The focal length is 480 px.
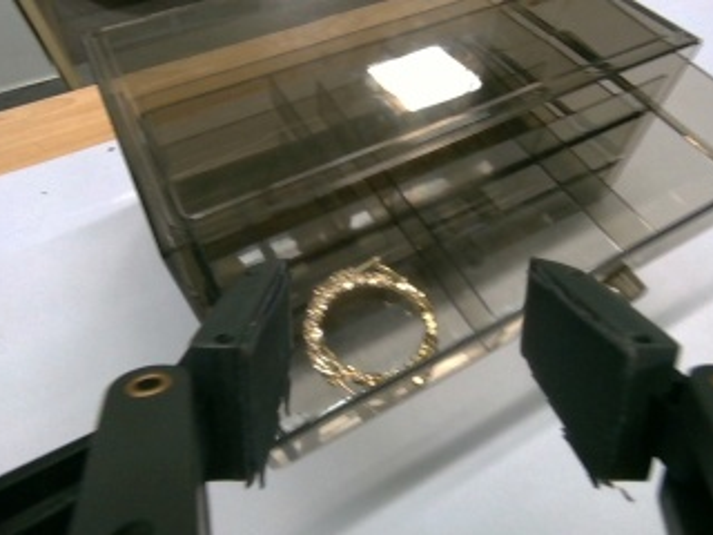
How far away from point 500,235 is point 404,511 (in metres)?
0.142

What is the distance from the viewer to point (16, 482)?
0.063 meters

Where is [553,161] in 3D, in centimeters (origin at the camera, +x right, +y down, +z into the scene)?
(9.3, -5.0, 22.7)

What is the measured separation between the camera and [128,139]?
6.65 inches

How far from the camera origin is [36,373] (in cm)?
22.5

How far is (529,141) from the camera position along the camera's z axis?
0.204m

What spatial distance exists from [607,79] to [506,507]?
179 mm

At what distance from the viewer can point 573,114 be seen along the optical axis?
205 millimetres

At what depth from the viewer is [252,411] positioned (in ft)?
0.248

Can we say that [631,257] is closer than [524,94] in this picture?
Yes

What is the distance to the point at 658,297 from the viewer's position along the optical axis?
254mm

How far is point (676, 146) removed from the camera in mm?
224

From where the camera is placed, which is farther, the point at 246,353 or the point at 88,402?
the point at 88,402

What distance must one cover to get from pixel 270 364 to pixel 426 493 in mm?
146

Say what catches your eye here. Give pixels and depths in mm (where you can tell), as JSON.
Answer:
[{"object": "bottom drawer", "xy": [506, 277], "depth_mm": 259}, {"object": "gold bracelet", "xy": [368, 324]}]

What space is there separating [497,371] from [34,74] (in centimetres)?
144.1

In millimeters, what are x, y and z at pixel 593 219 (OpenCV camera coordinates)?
(139, -28, 283)
